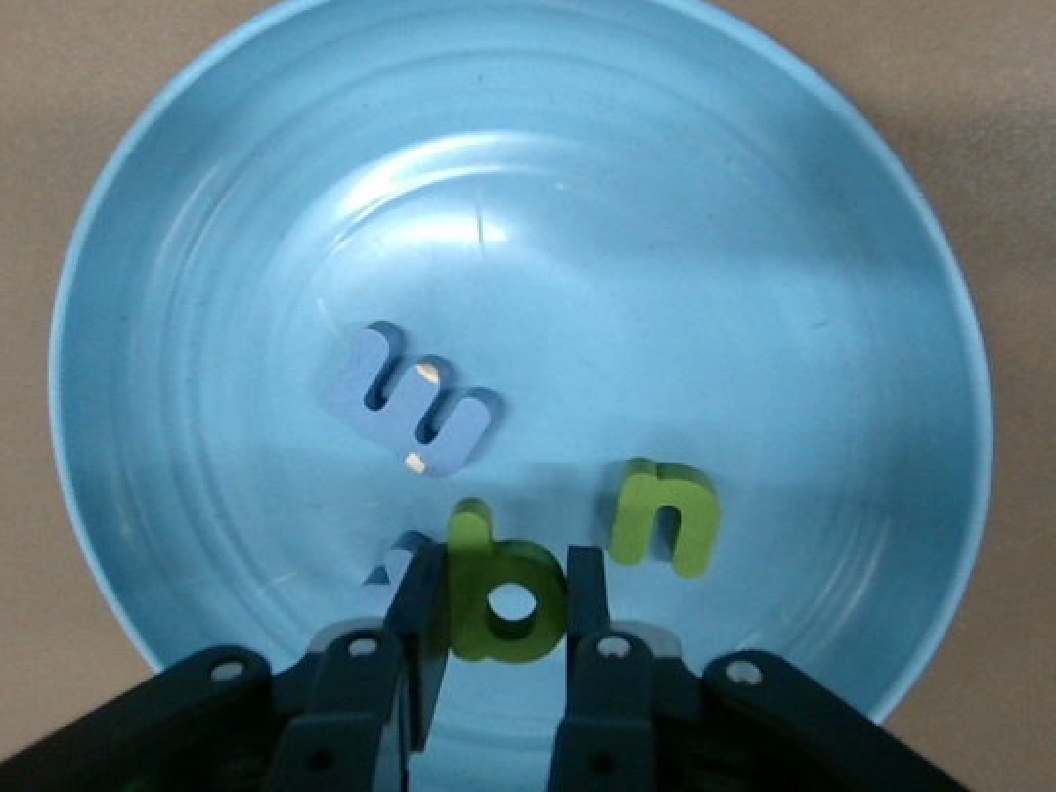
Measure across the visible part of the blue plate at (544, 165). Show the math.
Actual span ≈ 18.6 cm
Edge pixels: (59, 289), (982, 357)
Apparent span = √((982 − 59)² + (357 − 289)²) = 926 px
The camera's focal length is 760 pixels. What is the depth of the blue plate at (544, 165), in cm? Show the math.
Distance from the camera = focal length × actual span ÷ apparent span = 760 × 18.6 ÷ 926 = 15.3 cm
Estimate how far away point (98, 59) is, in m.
0.177
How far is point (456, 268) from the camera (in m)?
0.173
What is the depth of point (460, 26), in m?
0.150
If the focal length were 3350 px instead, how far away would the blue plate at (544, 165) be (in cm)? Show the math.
Distance from the camera = focal length × actual span ÷ apparent span = 3350 × 18.6 ÷ 926 = 67.3 cm
